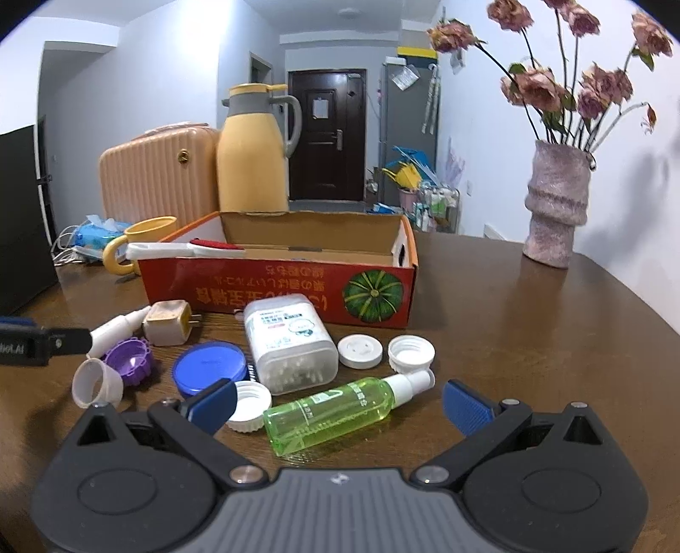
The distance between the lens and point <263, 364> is 22.6 cm.
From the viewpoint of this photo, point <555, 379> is 25.3 cm away.
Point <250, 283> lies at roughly 32.4 cm from the camera.
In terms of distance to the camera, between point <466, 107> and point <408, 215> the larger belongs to point <408, 215>.
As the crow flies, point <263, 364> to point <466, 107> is 217.0 cm.
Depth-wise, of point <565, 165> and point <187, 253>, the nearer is point <187, 253>.
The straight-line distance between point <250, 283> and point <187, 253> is 10.5 cm.
